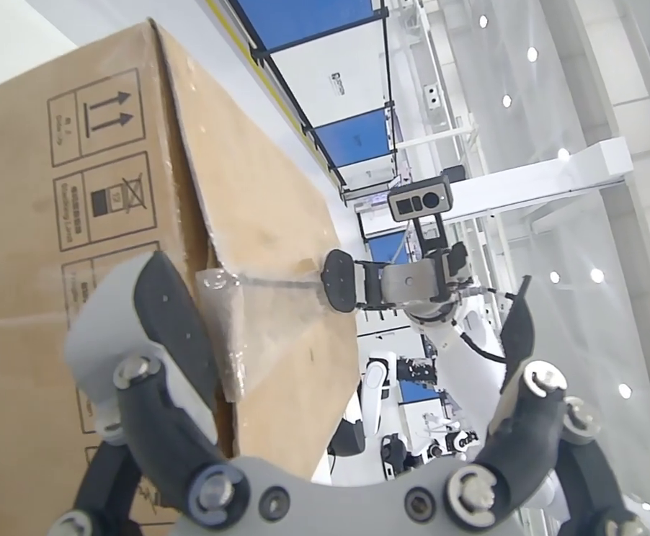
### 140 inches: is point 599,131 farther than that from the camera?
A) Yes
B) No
A) Yes

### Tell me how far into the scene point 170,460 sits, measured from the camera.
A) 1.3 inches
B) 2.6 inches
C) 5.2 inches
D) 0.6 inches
B) 2.6 inches

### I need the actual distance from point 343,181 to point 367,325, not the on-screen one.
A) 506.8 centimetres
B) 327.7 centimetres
B) 327.7 centimetres

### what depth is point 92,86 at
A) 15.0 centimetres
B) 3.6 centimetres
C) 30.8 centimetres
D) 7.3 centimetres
A) 15.0 centimetres

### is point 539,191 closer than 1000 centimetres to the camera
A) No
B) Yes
B) Yes

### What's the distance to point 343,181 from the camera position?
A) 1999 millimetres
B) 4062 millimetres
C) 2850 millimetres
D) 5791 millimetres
D) 5791 millimetres

